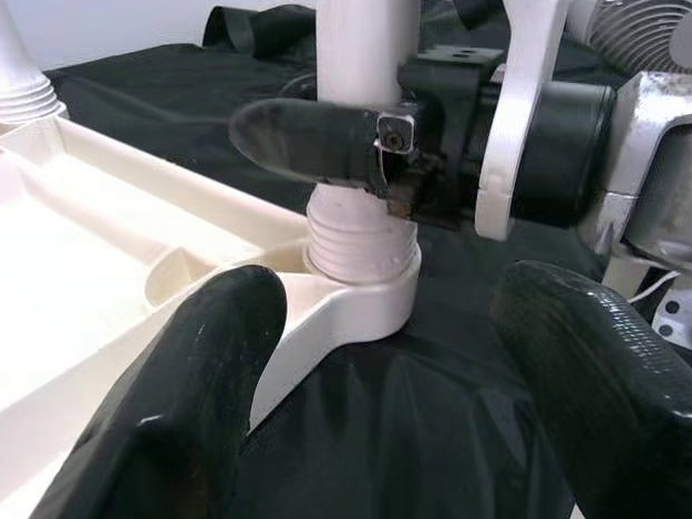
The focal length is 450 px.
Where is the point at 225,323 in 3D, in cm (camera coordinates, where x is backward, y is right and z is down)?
(-7.2, -1.9, 1.0)

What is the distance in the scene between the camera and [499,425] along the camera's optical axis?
0.666 feet

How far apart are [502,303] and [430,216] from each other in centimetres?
7.1

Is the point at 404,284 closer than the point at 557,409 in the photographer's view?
No

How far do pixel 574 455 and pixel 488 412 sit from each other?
0.148 meters

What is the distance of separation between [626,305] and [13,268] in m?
0.318

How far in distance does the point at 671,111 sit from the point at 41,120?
1.206 feet

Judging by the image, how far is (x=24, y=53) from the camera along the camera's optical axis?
0.311 metres

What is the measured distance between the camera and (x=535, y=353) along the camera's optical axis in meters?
0.081

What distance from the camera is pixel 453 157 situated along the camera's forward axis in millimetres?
141

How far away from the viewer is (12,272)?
27.0cm

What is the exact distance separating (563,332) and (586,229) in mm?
76

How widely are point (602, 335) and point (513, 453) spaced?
151 mm

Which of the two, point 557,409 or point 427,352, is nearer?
point 557,409

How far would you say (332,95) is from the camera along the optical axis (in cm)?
16.5

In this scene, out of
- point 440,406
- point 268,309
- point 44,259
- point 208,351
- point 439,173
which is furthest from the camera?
point 44,259

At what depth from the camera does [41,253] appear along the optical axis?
0.285 m

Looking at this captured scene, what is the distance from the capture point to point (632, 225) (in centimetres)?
12.6

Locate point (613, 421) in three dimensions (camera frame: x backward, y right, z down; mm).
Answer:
(-61, 37, 22)

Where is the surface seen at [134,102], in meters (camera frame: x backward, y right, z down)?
(-0.500, -0.234, -0.174)

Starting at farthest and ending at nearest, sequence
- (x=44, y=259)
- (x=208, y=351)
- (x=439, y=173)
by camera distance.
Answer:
(x=44, y=259) > (x=439, y=173) > (x=208, y=351)

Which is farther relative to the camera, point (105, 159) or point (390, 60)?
point (105, 159)

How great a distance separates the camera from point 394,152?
139mm
